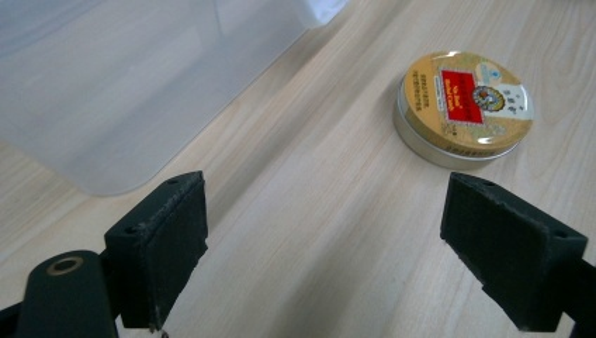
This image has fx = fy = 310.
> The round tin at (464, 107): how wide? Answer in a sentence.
To grasp the round tin at (464, 107), the gripper must open about 6.6 cm.
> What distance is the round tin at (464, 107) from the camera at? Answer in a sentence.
The camera is separated from the round tin at (464, 107) by 16.3 cm.
